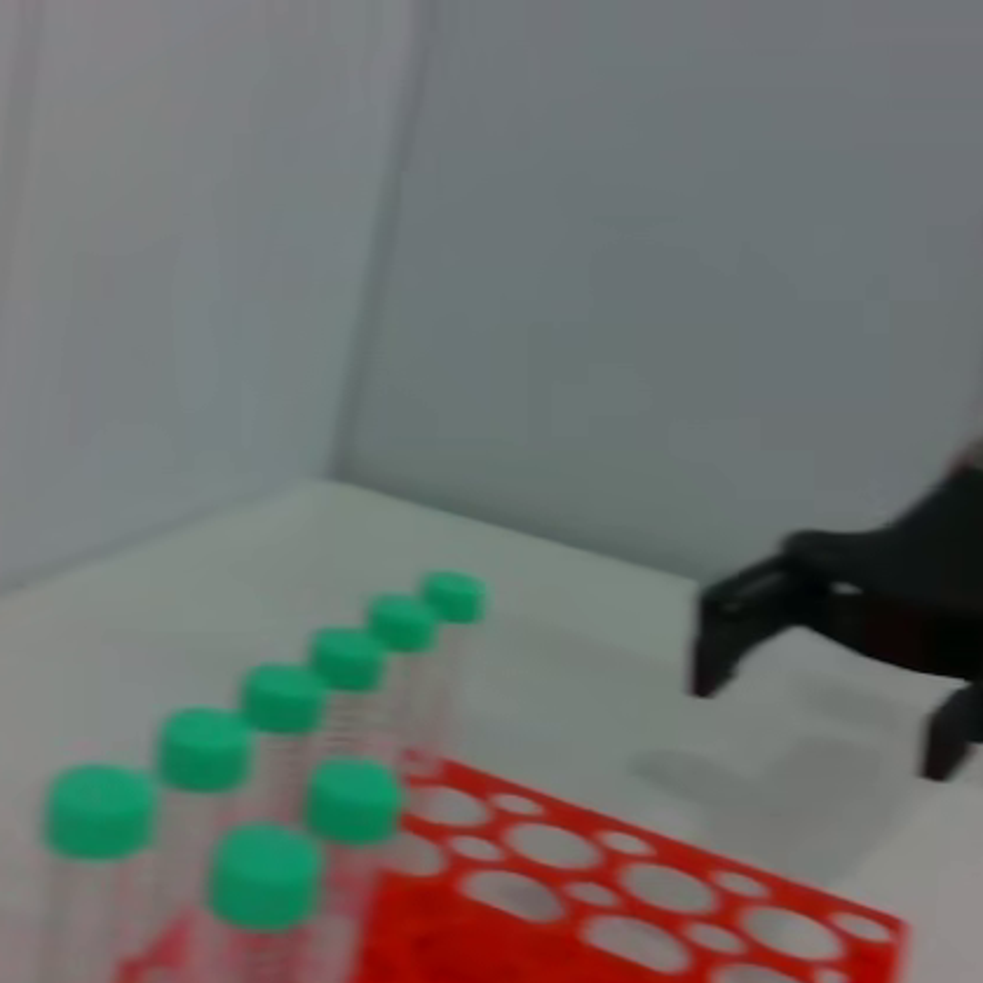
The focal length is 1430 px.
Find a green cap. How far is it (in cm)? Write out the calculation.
Position in the image: (268, 866)
Edge pixels: (211, 867), (318, 887)
Size in pixels = √((318 - 211)² + (887 - 867)²) = 109 px
Real size ≈ 2.0 cm
Depth = focal length · real size / size in pixels = 1430 · 2.0 / 109 = 26.2 cm
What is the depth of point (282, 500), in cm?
89.8
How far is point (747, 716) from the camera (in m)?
0.70
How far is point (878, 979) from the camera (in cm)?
39.5
